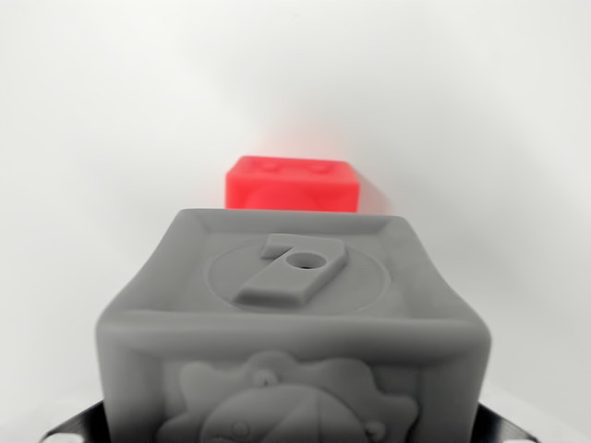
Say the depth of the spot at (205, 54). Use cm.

22.1 cm

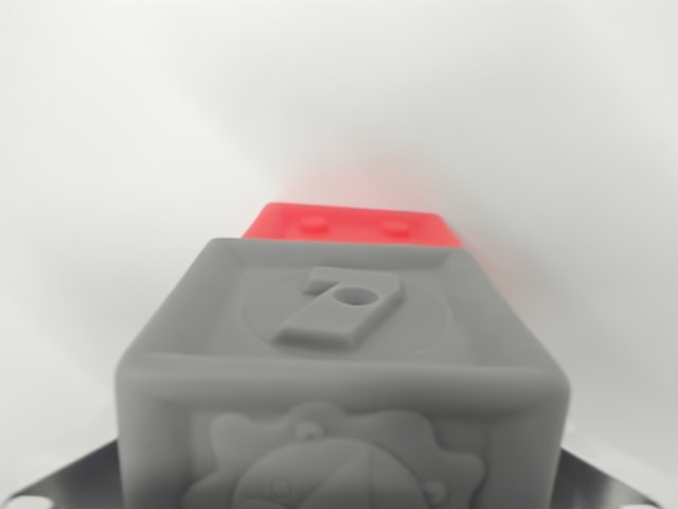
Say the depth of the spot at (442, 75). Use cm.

15.4 cm

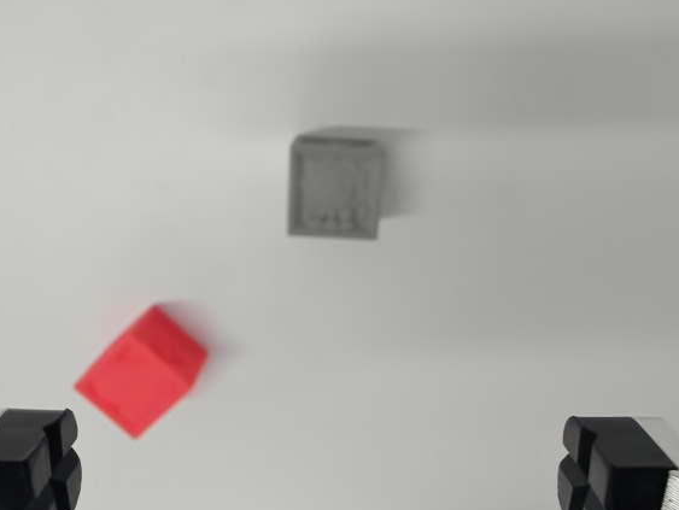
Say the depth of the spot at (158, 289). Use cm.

42.5 cm

